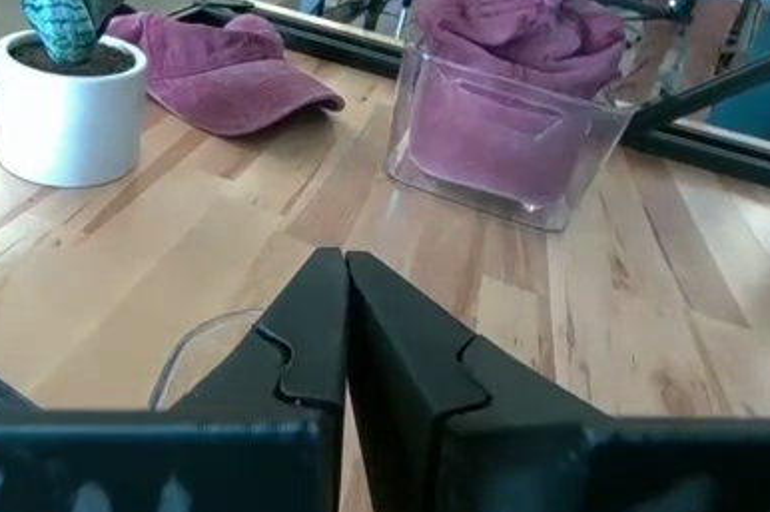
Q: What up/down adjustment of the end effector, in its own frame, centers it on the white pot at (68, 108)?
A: down: 4.1 centimeters
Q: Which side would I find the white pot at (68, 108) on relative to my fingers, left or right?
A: left
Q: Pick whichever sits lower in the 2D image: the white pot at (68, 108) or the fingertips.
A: the fingertips
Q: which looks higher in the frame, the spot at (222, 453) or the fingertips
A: the fingertips
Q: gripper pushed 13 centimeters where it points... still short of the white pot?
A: yes
